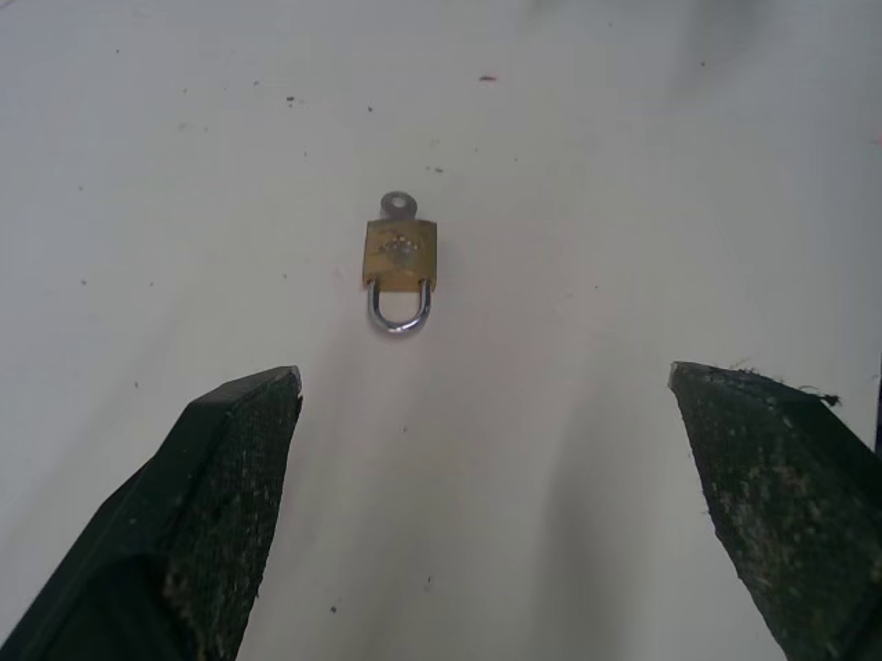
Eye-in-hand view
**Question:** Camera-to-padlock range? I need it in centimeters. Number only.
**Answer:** 17

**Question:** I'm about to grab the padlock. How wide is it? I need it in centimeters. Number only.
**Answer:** 2

